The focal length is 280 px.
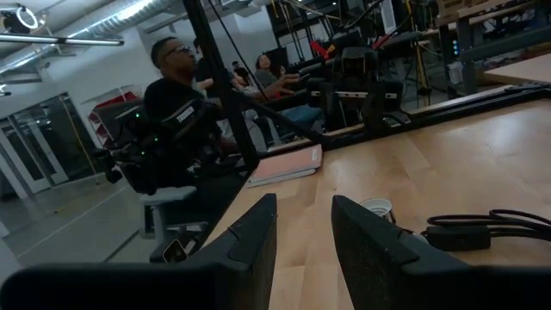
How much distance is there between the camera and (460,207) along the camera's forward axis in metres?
0.380

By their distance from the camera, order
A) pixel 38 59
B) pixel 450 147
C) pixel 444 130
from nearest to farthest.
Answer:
pixel 450 147, pixel 444 130, pixel 38 59

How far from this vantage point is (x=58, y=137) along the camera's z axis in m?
4.765

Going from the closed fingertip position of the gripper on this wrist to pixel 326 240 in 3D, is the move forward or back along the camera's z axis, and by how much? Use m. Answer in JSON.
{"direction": "forward", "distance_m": 0.302}

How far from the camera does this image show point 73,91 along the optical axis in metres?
4.604

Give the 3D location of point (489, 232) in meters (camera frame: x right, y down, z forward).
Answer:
(0.228, 0.082, 0.297)

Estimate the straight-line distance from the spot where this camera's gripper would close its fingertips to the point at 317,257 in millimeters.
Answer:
300

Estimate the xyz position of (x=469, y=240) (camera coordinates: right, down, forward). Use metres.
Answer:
(0.211, 0.092, 0.304)

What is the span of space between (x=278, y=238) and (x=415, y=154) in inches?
13.56

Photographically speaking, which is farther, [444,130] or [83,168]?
[83,168]

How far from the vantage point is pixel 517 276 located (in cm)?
3.4

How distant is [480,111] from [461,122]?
0.062 meters

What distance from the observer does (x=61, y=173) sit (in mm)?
4920

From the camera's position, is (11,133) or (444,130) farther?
(11,133)

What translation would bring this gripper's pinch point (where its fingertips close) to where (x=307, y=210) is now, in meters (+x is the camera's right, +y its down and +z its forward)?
(0.045, 0.080, 0.403)

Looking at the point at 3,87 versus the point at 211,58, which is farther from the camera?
the point at 3,87

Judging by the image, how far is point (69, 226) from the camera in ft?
10.932

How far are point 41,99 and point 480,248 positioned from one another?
608.6cm

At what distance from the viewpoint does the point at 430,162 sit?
0.535m

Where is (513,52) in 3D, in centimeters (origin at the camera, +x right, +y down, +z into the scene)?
(169.4, -74.3, 198.3)

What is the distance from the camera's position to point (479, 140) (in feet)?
1.804

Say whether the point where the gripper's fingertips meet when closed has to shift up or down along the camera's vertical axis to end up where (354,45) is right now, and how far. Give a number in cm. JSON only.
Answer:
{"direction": "up", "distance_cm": 26.0}

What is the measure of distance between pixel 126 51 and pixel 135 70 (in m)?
0.318

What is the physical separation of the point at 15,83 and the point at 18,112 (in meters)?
0.464

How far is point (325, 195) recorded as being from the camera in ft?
1.788

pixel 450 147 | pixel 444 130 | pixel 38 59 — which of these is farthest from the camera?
pixel 38 59

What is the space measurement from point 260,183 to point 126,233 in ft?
7.882
